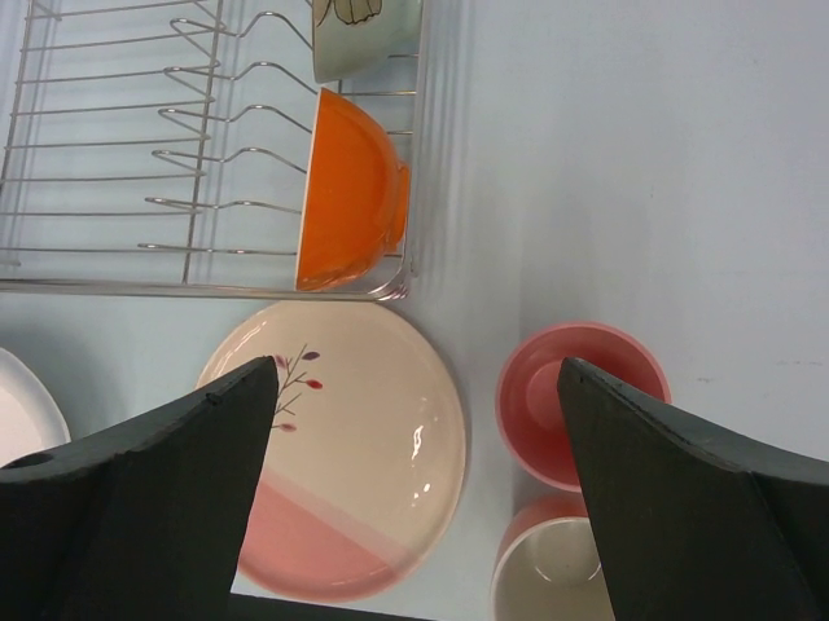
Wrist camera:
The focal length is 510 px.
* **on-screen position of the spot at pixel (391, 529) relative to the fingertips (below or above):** below
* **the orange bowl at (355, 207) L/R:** left
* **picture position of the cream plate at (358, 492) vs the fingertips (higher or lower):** lower
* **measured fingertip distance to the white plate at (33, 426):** 419 mm
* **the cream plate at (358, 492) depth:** 350 mm
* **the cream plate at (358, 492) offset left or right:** left by 42 mm
